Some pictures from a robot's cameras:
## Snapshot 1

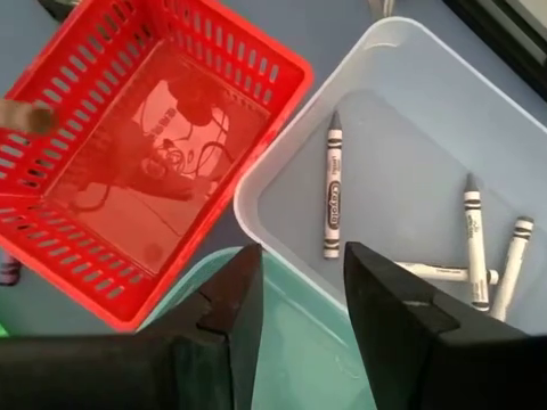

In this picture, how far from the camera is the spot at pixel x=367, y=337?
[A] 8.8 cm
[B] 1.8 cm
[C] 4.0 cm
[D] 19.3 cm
[A]
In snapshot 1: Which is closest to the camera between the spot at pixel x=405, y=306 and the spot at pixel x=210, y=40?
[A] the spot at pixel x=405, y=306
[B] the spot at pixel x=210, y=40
[A]
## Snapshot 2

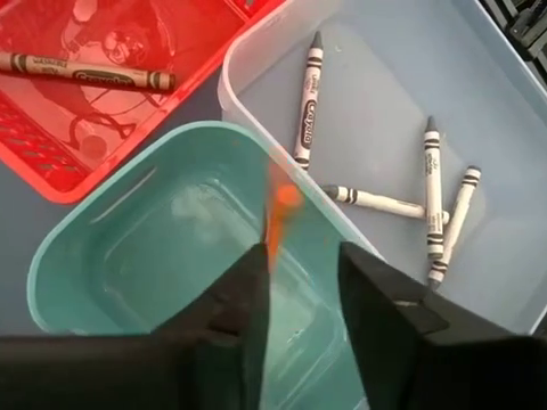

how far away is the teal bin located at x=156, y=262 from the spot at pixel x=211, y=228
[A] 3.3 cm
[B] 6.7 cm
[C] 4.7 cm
[A]
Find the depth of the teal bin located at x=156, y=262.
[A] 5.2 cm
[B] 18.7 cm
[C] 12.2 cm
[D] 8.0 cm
[B]
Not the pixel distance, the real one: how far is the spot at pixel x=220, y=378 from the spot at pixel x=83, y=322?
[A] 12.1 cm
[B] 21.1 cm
[A]
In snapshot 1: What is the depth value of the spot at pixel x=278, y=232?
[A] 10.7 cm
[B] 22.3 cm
[B]
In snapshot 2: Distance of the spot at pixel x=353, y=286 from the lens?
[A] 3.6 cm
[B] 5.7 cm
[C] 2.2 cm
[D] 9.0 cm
[D]
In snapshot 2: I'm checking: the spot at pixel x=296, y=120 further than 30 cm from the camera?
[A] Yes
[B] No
[B]
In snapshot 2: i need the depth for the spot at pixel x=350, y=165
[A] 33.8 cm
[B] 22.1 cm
[B]
